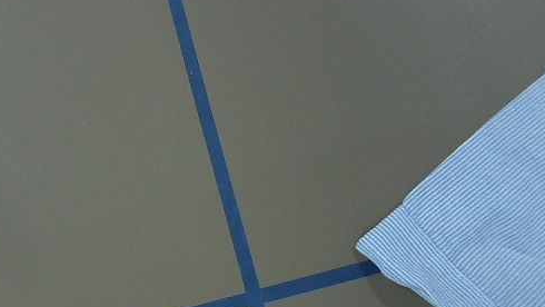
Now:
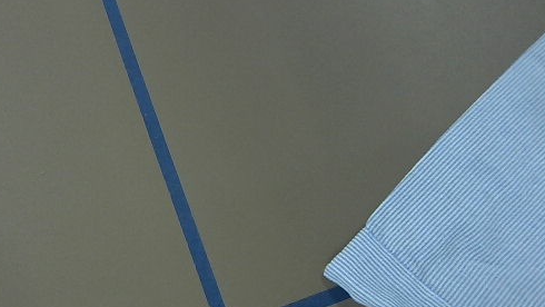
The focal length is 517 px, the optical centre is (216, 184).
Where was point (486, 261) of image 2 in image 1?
[519, 250]
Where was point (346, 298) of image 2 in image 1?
[376, 273]
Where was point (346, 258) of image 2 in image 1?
[380, 233]
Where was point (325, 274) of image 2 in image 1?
[357, 247]
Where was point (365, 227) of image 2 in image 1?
[401, 205]
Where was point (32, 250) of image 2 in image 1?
[69, 198]
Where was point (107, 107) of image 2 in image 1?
[152, 62]
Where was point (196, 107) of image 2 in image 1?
[242, 70]
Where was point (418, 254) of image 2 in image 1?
[452, 236]
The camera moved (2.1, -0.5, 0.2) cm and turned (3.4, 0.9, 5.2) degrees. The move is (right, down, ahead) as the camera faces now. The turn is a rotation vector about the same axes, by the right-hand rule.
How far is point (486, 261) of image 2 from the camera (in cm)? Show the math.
In image 1: (519, 250)
Lens distortion: small
With the camera's turn undone = (519, 250) rotated by (-3.4, -0.9, -5.2) degrees = (517, 253)
Parallax in x = 517 - 486 = 31 px
Pixels from centre = 517 - 216 = 301 px
Depth = (focal length * move right - pixels from centre * move ahead) / parallax = (517 * 2.1 - 301 * 0.2) / 31 = (1085.7 - 60.2) / 31 = 1025.5 / 31 = 33.1 cm
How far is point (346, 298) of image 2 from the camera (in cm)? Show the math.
In image 1: (376, 273)
Lens distortion: small
With the camera's turn undone = (376, 273) rotated by (-3.4, -0.9, -5.2) degrees = (378, 290)
Parallax in x = 378 - 346 = 32 px
Pixels from centre = 378 - 216 = 162 px
Depth = (focal length * move right - pixels from centre * move ahead) / parallax = (517 * 2.1 - 162 * 0.2) / 32 = (1085.7 - 32.4) / 32 = 1053.3 / 32 = 32.9 cm
